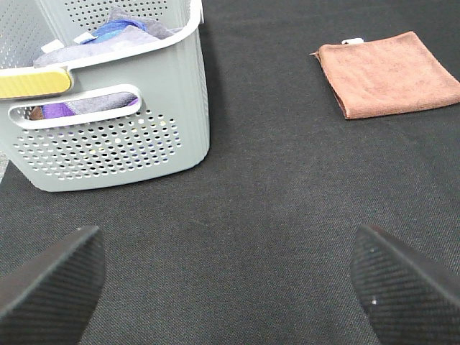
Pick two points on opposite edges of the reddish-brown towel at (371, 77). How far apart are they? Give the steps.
Real span ≈ 16.1 cm
Opposite edges: (330, 84), (442, 66)
Span in pixels = √((442 − 330)² + (84 − 66)²) = 113 px
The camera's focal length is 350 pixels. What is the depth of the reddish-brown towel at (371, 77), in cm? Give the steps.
Depth = focal length × real span ÷ span in pixels = 350 × 16.1 ÷ 113 = 49.9 cm
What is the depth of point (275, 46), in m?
0.59
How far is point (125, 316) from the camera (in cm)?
33.4
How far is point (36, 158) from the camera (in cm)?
37.3
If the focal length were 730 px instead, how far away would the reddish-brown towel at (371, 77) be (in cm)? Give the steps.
Depth = focal length × real span ÷ span in pixels = 730 × 16.1 ÷ 113 = 104.0 cm
